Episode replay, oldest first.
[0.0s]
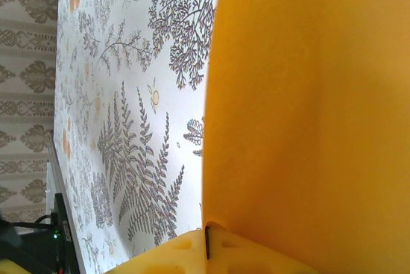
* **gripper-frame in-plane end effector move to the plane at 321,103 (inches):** right 1.1 / up 1.9
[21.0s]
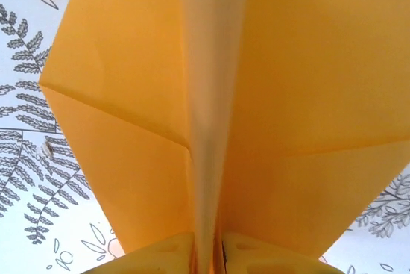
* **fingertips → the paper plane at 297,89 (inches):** 2.2
